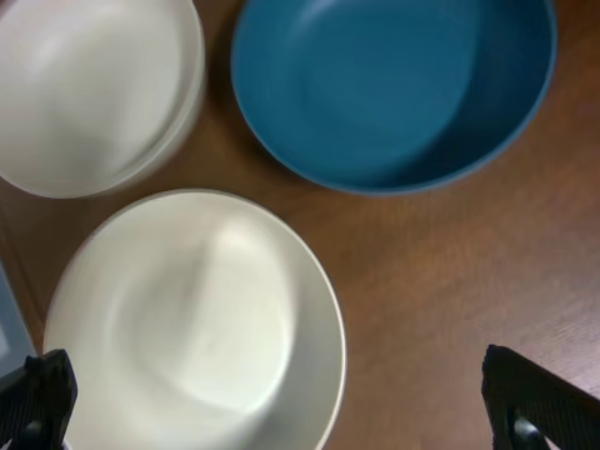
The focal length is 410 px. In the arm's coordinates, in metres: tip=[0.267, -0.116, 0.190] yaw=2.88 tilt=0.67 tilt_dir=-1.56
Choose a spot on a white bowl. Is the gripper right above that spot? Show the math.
White bowl: pixel (85, 95)
Going straight down, the gripper lands at: (323, 333)
Error right in the picture ~ -0.212 m
Error up in the picture ~ 0.201 m
Picture right, in the arm's axes = (cos(yaw), sin(yaw)) = (cos(2.88), sin(2.88)) = (-0.966, 0.259)
Picture up, in the arm's axes = (-sin(yaw), cos(yaw)) = (-0.259, -0.966)
Move = error right * picture right + error up * picture up = -0.212 * (-0.966, 0.259) + 0.201 * (-0.259, -0.966) = (0.153, -0.249) m
Target = tip + move = (0.267, -0.116) + (0.153, -0.249) = (0.420, -0.365) m
Length of the move = sqrt(0.153**2 + (-0.249)**2) = 0.292 m
Lined up (within 0.02 m)? 0.292 >= 0.02, so no
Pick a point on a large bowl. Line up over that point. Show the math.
Large bowl: pixel (390, 88)
Going straight down, the gripper lands at: (323, 333)
Error right in the picture ~ 0.052 m
Error up in the picture ~ 0.178 m
Picture right, in the arm's axes = (cos(yaw), sin(yaw)) = (cos(2.88), sin(2.88)) = (-0.966, 0.259)
Picture up, in the arm's axes = (-sin(yaw), cos(yaw)) = (-0.259, -0.966)
Move = error right * picture right + error up * picture up = 0.052 * (-0.966, 0.259) + 0.178 * (-0.259, -0.966) = (-0.096, -0.158) m
Target = tip + move = (0.267, -0.116) + (-0.096, -0.158) = (0.171, -0.274) m
Length of the move = sqrt((-0.096)**2 + (-0.158)**2) = 0.185 m
Lined up before the move (within 0.02 m)? 0.185 >= 0.02, so no
